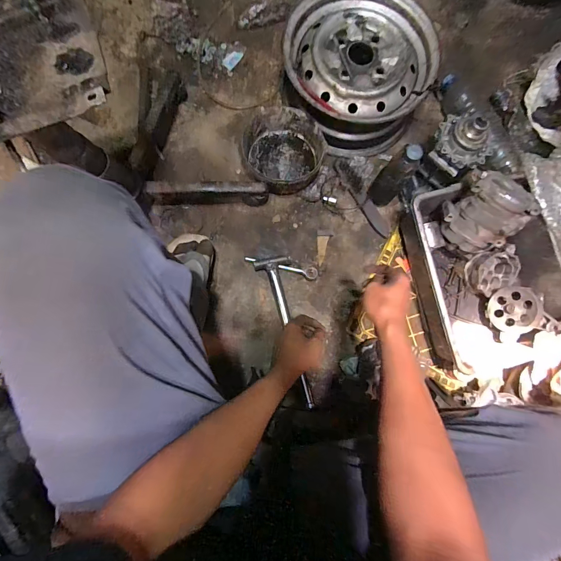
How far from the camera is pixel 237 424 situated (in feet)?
1.298

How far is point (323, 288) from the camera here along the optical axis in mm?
823

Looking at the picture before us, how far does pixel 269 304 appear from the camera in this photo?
81.1 centimetres

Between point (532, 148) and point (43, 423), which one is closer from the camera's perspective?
point (43, 423)

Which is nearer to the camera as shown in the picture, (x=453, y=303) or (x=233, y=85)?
(x=453, y=303)

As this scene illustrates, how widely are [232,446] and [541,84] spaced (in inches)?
42.43

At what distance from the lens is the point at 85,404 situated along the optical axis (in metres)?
0.299

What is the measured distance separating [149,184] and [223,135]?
0.246 meters

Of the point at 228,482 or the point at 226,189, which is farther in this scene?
the point at 226,189

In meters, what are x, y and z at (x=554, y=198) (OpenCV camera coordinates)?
(0.586, -0.176, 0.683)

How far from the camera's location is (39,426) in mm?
298

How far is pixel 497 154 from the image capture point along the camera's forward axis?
0.788 metres

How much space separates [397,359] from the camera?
415 mm

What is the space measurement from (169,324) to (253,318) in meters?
0.493

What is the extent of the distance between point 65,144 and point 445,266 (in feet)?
2.633

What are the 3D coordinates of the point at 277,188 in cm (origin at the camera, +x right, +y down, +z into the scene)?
(-0.5, -21.4, 78.4)

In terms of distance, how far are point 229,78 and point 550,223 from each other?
0.848 m

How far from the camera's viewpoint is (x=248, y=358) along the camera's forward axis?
80.1 centimetres

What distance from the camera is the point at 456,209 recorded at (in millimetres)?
680

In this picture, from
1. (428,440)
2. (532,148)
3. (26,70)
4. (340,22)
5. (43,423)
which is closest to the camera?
(43,423)

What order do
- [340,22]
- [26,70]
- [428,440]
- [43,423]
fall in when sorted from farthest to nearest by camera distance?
[340,22] → [26,70] → [428,440] → [43,423]

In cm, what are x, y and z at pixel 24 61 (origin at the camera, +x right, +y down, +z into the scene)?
(-32.7, -27.9, 45.1)

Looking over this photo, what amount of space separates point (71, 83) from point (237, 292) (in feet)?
1.627
